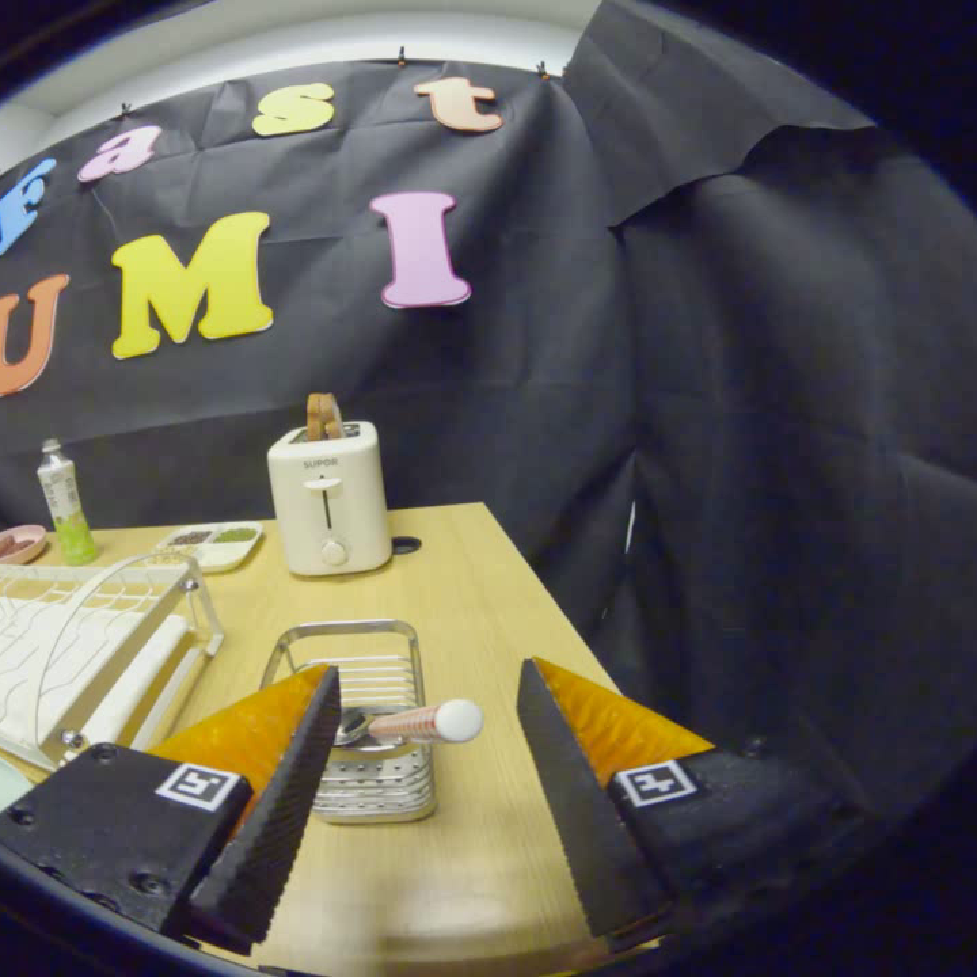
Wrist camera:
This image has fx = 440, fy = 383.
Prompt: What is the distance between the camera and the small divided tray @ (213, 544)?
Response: 567 millimeters

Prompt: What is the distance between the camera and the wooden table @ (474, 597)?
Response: 418 millimeters

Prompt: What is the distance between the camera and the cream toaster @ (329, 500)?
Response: 447 millimeters

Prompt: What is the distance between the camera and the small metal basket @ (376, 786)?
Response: 141 millimeters

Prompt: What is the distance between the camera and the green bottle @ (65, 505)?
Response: 477 millimeters

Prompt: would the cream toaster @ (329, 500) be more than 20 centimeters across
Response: Nope

